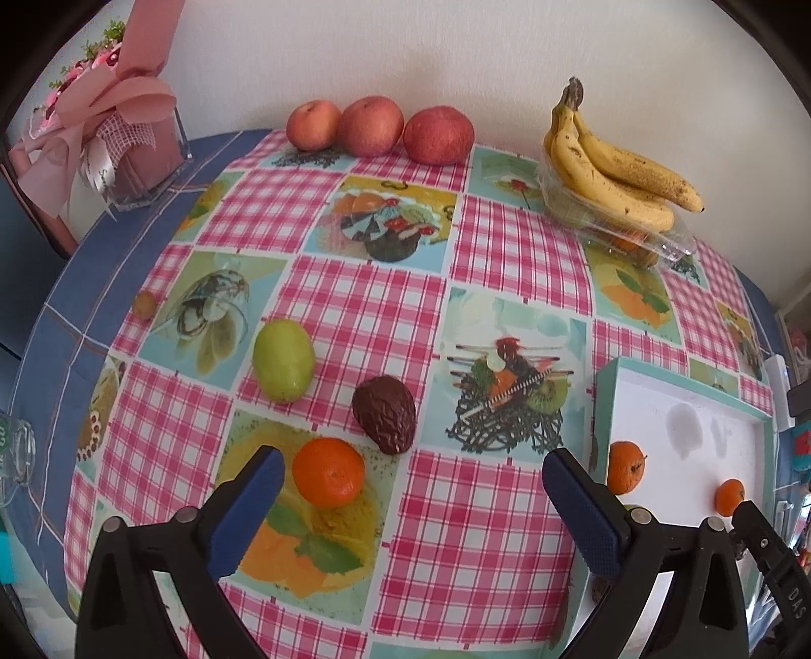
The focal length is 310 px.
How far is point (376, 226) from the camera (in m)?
0.244
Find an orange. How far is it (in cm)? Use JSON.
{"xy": [328, 470], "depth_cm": 14.4}
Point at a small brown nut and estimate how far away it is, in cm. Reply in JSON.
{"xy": [145, 305], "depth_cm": 19.1}
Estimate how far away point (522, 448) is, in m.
0.183
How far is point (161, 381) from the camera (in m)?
0.184
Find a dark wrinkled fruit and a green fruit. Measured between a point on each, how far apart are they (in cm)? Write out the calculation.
Dark wrinkled fruit: at (384, 410), depth ≈ 16.2 cm
Green fruit: at (283, 349), depth ≈ 16.4 cm
Difference across the image ≈ 6.6 cm
Depth difference = 16.4 - 16.2 = 0.2 cm
Total distance = √(difference across the image² + depth difference²) = √(6.6² + 0.2²) = 6.6 cm
